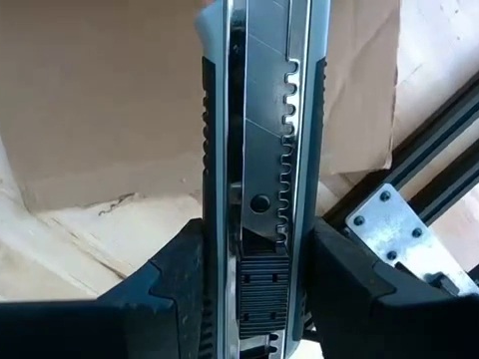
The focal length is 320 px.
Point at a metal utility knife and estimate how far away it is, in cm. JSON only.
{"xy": [262, 35], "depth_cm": 7.8}
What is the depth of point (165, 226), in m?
0.278
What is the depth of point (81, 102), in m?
0.235
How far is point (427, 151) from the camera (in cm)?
27.8
